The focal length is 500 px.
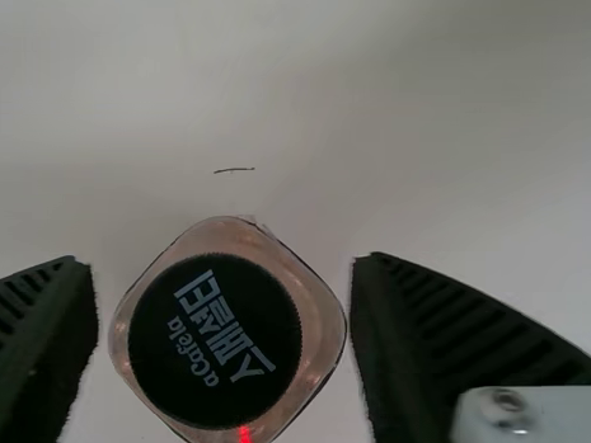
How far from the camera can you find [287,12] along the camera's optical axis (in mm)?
306

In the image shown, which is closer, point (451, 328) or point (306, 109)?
point (451, 328)

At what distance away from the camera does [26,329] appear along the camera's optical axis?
90 millimetres

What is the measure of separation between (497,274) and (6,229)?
28.0 centimetres

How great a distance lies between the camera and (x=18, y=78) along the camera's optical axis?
28.7 cm

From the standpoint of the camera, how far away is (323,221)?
11.21 inches

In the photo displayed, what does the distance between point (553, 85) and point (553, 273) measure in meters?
0.113

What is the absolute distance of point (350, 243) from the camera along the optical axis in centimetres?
28.4

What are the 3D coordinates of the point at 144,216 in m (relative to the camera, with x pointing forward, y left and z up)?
(0.278, 0.087, 0.003)

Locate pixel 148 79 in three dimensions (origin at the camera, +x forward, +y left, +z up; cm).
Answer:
(29.2, 8.9, 8.6)

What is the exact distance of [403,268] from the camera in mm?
116

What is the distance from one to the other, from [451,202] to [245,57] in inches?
5.85

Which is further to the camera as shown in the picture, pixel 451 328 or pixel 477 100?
pixel 477 100

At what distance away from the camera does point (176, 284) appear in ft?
0.353

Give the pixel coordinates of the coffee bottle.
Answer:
(224, 335)

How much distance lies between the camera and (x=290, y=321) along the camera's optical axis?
0.358ft

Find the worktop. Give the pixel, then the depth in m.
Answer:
(460, 92), 0.304 m

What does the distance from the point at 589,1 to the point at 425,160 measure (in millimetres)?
149

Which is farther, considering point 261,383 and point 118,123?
point 118,123
